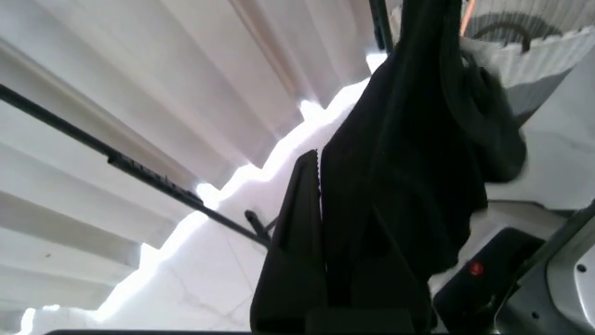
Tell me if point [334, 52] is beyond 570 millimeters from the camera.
Yes
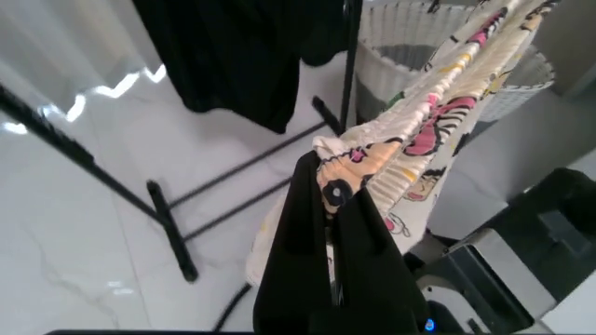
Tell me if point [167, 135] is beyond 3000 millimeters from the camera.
No
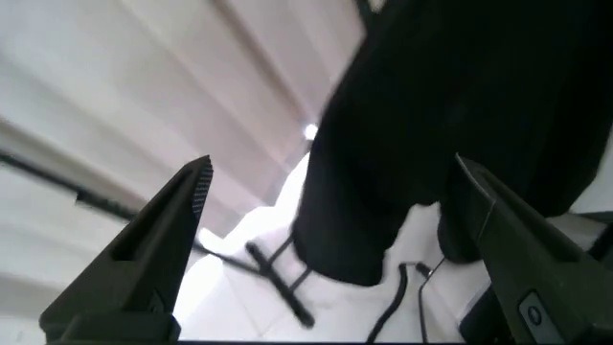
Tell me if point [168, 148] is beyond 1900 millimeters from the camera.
No
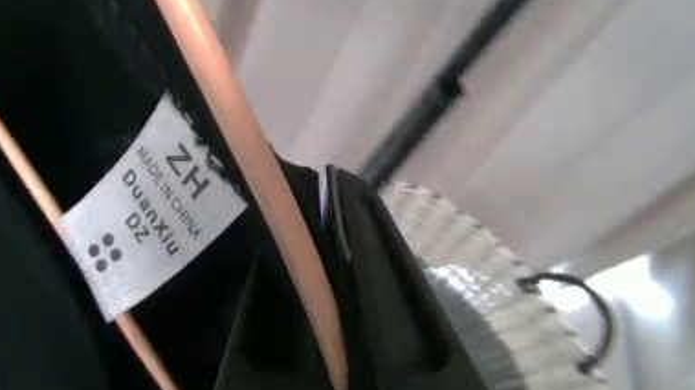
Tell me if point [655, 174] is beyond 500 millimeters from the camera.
Yes
